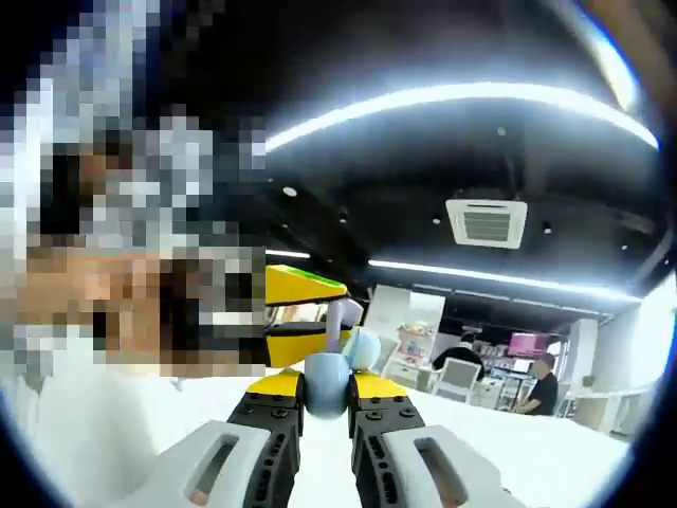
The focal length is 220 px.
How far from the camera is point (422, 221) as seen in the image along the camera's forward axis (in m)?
2.82

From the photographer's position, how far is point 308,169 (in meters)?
2.73

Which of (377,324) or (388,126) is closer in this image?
(388,126)

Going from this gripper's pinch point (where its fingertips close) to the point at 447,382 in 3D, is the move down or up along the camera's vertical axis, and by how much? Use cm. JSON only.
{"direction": "down", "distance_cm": 123.6}

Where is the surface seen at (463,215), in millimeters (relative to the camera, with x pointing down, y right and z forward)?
(-581, 1485, 2105)

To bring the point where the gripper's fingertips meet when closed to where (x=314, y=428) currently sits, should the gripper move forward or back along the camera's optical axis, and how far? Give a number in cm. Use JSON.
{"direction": "forward", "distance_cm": 17.7}

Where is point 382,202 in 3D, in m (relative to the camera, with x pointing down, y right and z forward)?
(-0.860, 0.697, 2.805)

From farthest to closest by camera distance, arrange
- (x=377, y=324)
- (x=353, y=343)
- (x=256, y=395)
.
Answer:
(x=377, y=324)
(x=353, y=343)
(x=256, y=395)

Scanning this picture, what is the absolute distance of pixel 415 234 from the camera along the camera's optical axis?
10.346 feet

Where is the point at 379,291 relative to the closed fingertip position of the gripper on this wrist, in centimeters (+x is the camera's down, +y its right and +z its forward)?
(54.5, 124.7, 542.8)

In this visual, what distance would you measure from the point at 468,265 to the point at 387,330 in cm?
240.2

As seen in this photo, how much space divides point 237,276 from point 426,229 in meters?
3.18

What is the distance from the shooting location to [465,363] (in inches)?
77.76

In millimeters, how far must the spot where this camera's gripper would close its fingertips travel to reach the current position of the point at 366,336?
29

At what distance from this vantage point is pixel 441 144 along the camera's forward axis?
5.446 ft

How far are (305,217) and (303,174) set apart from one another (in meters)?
1.13

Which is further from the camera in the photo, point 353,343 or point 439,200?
point 439,200

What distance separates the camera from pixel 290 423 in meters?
0.06

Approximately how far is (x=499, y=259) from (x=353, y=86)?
10.152ft

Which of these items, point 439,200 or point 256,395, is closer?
point 256,395

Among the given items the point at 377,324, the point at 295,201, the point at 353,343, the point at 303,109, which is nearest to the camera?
the point at 353,343

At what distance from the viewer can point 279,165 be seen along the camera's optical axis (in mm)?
2808

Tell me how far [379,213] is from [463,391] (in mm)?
2571

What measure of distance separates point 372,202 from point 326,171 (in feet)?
2.45

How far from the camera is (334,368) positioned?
3.81 inches

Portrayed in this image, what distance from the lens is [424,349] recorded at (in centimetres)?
347.1

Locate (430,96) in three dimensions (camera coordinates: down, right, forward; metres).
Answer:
(-1.245, 0.731, 1.148)
